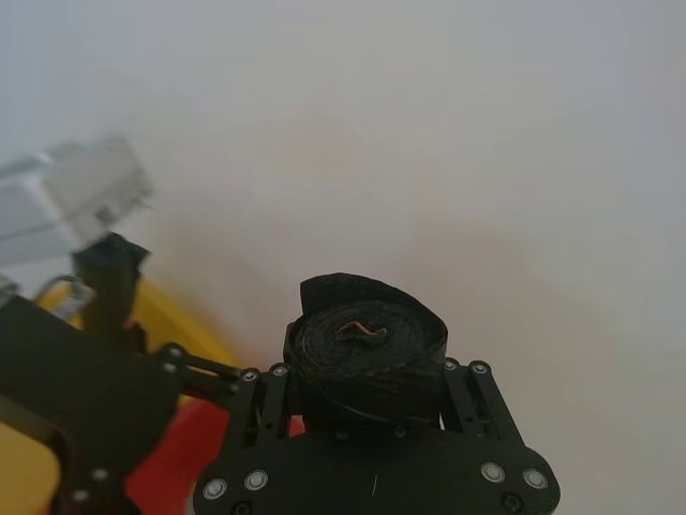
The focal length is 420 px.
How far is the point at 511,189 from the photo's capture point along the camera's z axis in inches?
8.78

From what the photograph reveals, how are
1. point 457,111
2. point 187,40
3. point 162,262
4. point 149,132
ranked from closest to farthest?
point 457,111
point 187,40
point 149,132
point 162,262

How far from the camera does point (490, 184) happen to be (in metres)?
0.228

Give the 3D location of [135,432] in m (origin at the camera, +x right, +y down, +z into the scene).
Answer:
(-0.095, 0.080, 0.190)

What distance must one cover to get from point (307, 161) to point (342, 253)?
69 millimetres

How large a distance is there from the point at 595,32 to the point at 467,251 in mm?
122

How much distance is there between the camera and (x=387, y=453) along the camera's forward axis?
10.8 centimetres

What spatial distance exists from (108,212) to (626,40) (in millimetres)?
213

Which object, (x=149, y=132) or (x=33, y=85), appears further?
(x=33, y=85)

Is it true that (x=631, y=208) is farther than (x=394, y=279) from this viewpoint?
No

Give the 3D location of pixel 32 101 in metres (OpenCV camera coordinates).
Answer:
(-0.364, -0.182, 0.486)

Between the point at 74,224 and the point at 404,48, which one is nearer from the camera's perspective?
the point at 74,224

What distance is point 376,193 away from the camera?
270mm

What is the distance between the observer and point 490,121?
0.715 feet

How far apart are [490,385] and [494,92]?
148 mm

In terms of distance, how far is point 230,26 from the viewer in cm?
29.1

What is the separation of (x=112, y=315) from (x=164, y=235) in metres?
0.110

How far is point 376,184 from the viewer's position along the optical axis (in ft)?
0.880

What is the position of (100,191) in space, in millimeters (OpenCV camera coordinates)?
(-73, -20, 125)

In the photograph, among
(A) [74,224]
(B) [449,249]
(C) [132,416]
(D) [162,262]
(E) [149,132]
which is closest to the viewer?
(A) [74,224]

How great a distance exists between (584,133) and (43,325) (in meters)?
0.272

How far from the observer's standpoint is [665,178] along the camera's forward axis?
185 millimetres

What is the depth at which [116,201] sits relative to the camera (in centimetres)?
13.0
